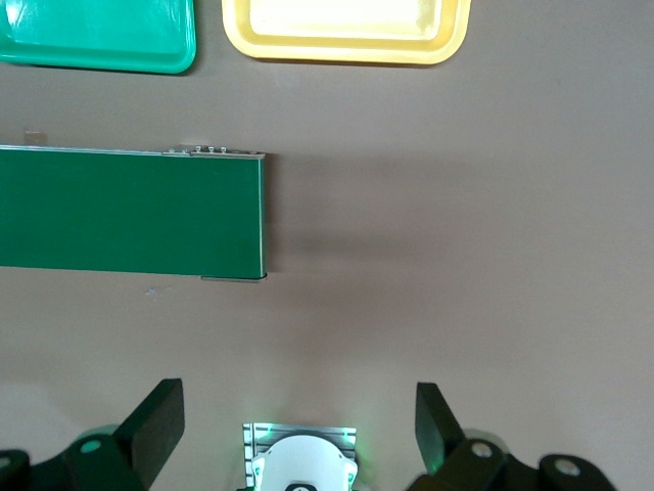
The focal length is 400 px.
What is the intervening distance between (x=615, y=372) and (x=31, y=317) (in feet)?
3.054

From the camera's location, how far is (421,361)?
24.71 inches

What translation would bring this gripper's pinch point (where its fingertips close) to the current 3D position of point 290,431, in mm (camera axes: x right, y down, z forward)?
(-58, 264, 529)

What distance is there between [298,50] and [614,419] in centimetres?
76.0

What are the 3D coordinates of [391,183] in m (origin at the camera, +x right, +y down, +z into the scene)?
(0.082, -0.083, 0.519)

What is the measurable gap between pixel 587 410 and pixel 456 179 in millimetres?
472

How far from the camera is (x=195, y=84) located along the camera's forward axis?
47.9 centimetres

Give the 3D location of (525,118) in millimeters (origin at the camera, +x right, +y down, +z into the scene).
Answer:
(242, -159, 484)

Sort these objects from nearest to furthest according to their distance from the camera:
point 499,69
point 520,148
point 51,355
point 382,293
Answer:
point 499,69 → point 520,148 → point 382,293 → point 51,355

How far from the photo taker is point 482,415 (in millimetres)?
667

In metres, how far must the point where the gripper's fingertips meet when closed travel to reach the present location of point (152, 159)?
0.375

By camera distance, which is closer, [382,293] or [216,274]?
[216,274]

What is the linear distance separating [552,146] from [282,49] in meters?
0.351

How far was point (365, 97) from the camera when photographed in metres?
0.480

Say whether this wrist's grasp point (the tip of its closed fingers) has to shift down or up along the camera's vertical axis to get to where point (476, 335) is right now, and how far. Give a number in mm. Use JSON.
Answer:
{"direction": "down", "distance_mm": 75}

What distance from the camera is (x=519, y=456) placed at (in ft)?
2.303

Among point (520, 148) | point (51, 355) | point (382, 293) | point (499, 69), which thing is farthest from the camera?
point (51, 355)

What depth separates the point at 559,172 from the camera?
1.667 ft

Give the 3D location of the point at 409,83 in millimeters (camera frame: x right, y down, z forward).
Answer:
(95, -196, 472)

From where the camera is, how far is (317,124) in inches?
19.42

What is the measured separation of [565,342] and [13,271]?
0.845 meters

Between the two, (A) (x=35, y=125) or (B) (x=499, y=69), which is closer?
(B) (x=499, y=69)

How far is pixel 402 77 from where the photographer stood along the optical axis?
47.0 centimetres

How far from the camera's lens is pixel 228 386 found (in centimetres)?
65.8

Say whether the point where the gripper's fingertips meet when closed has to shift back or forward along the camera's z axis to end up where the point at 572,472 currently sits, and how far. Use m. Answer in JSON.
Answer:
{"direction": "back", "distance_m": 0.071}

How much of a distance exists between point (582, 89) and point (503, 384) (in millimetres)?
447
